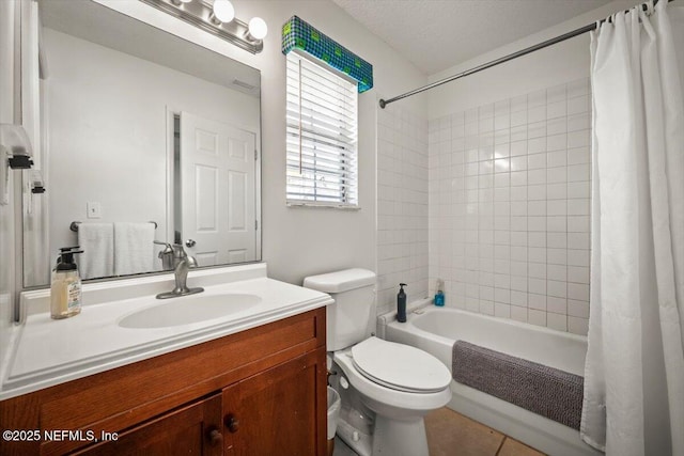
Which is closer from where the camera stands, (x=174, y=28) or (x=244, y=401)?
(x=244, y=401)

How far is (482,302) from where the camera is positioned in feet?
7.36

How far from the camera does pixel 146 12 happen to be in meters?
1.07

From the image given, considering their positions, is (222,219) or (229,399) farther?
(222,219)

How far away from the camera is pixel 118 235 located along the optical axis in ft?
3.27

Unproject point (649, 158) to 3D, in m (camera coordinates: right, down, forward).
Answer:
(1.26, -0.28, 1.14)

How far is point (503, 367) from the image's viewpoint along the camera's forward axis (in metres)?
1.51

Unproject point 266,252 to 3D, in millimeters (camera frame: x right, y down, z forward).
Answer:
(-377, 123, 1393)

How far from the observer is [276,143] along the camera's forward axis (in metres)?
1.44

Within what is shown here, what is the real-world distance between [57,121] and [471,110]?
2.51 meters

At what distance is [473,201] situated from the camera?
229 centimetres

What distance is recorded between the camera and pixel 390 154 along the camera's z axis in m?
2.12

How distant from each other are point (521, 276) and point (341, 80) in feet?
6.18

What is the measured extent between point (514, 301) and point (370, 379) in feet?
4.75

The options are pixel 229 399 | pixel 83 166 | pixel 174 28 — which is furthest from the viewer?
pixel 174 28

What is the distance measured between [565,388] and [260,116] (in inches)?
78.3

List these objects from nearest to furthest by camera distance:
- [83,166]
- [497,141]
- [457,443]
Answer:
[83,166] < [457,443] < [497,141]

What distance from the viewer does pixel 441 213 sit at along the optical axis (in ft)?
8.11

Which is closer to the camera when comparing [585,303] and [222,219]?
[222,219]

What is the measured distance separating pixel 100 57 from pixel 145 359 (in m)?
1.05

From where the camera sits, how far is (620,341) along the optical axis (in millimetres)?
1148

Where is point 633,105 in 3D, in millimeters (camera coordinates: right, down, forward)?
(1226, -517, 1171)

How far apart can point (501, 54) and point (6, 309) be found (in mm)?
2958
